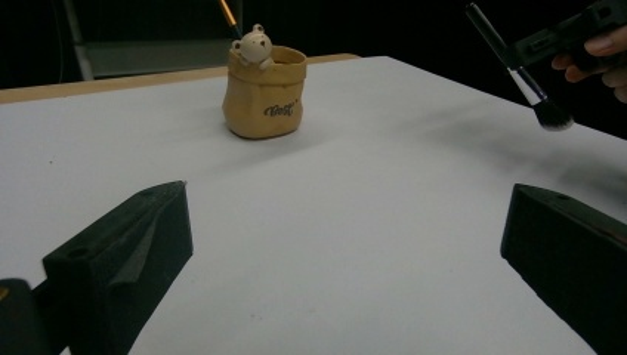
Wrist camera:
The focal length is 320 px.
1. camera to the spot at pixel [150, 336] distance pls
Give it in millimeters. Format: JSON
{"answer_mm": 157}
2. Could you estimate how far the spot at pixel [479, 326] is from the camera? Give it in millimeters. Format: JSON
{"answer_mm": 188}
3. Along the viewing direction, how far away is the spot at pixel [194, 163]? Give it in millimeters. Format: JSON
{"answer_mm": 284}
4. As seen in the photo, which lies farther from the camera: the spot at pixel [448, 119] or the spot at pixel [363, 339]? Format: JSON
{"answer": "spot at pixel [448, 119]"}
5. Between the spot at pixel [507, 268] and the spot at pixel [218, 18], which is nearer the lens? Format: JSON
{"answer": "spot at pixel [507, 268]"}
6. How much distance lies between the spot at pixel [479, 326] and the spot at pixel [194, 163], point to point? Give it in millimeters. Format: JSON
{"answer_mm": 246}
